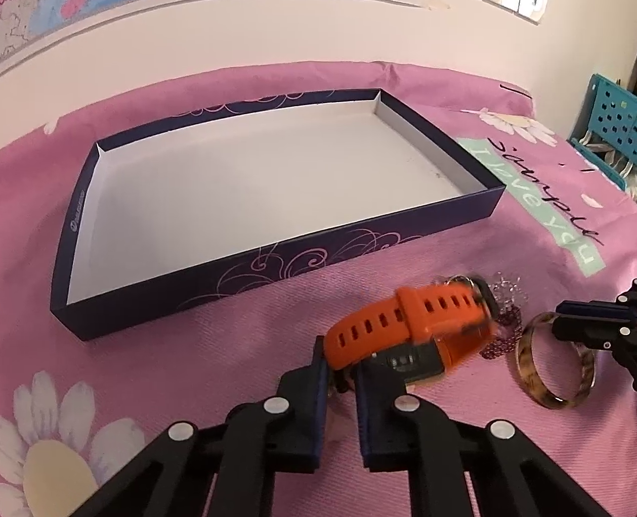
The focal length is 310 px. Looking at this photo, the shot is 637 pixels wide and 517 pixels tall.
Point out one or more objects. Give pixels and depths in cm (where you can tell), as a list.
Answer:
- navy box [215, 287]: 15.0 cm
- orange watch [412, 330]: 8.8 cm
- blue plastic basket [619, 125]

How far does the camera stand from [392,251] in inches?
7.41

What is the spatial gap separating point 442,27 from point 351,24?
5.89 inches

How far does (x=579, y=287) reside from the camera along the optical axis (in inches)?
6.89

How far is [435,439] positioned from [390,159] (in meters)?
0.237

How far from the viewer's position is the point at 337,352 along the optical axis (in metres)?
0.099

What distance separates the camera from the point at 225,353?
140 mm

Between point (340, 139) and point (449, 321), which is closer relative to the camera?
point (449, 321)

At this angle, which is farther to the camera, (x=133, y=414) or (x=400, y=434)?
(x=133, y=414)

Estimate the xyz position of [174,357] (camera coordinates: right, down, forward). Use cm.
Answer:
(-7.2, 4.8, 13.6)

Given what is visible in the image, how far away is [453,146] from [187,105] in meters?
0.280

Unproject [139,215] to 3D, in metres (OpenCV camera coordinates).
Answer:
(-0.129, -0.032, 0.196)

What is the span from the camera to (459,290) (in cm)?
9.7

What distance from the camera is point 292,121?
284mm

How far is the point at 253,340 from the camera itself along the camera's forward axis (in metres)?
0.146

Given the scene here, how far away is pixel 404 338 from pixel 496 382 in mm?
88

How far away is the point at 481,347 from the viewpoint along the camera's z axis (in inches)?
4.57

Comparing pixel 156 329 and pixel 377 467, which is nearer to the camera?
pixel 377 467
